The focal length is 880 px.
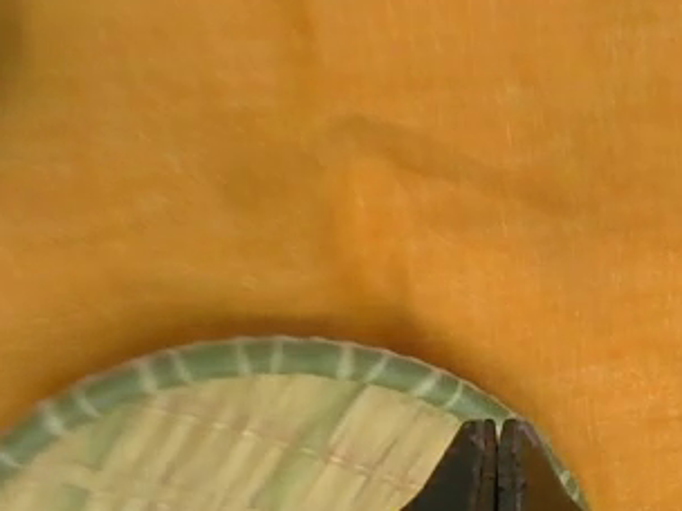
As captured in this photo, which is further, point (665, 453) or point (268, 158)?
point (665, 453)

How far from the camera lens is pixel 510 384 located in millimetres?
225

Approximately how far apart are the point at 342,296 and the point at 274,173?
0.033m

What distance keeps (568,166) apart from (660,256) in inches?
1.39

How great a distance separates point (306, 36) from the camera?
19.7 centimetres

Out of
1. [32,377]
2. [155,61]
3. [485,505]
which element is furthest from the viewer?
[32,377]

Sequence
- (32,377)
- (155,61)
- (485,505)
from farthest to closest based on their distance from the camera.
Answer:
(32,377) → (155,61) → (485,505)

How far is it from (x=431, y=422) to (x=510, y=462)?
0.335 feet

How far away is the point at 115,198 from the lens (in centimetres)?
20.5

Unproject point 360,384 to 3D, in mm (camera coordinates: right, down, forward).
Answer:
(5, 31, 210)

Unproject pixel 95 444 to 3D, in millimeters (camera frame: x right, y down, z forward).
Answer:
(-56, 44, 210)

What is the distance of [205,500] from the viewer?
0.222m

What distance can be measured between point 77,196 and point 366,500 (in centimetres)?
10.1

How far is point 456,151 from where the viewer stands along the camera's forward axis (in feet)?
0.677

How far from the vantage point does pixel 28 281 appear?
0.689 ft

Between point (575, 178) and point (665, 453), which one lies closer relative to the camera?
point (575, 178)

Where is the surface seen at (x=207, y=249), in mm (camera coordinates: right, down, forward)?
(-30, -1, 209)

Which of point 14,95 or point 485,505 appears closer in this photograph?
point 485,505

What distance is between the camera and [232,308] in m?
0.214

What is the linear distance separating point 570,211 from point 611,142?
19 millimetres

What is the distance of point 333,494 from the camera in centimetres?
22.4

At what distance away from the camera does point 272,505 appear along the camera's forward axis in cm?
22.5
